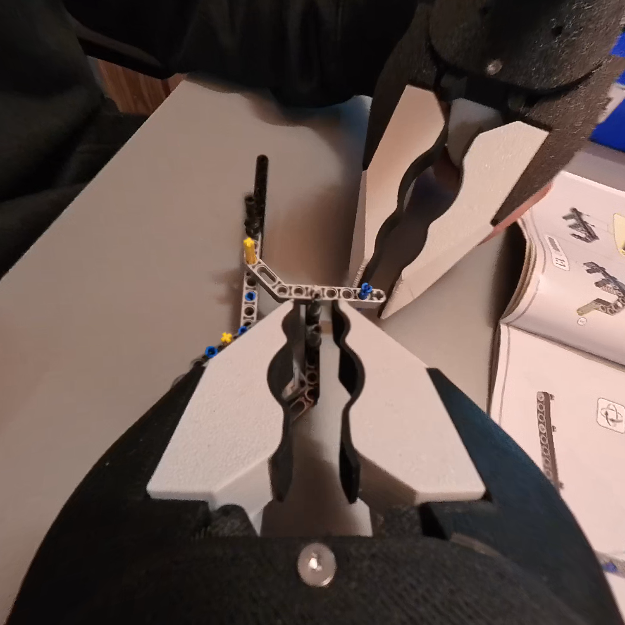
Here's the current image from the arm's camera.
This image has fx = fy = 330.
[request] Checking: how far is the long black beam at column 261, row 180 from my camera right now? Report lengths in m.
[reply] I'd say 0.219 m.
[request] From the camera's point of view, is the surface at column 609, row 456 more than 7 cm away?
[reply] yes
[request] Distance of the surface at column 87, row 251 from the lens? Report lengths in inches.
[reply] 7.8 in.
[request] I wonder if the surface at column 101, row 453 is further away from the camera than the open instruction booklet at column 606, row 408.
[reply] no
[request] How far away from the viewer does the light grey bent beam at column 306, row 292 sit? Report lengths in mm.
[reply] Depth: 164 mm.
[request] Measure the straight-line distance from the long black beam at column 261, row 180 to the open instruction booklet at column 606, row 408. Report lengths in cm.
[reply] Close to 24.4 cm.
